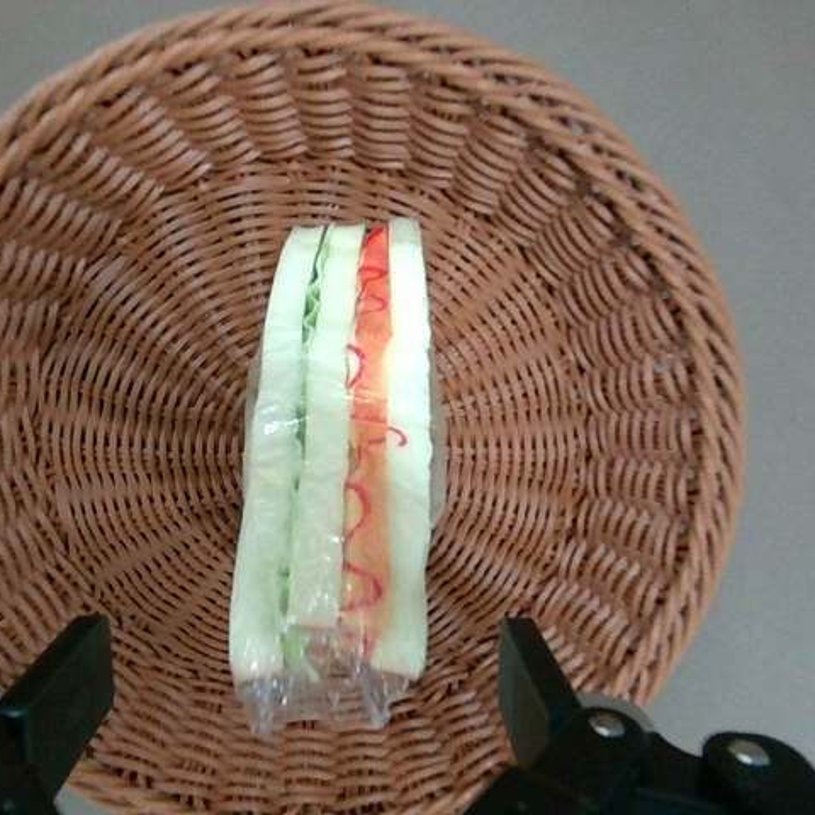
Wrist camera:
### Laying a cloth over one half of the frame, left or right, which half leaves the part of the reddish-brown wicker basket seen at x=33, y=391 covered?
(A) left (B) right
(A)

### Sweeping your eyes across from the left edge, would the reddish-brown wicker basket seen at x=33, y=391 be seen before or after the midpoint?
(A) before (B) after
(A)

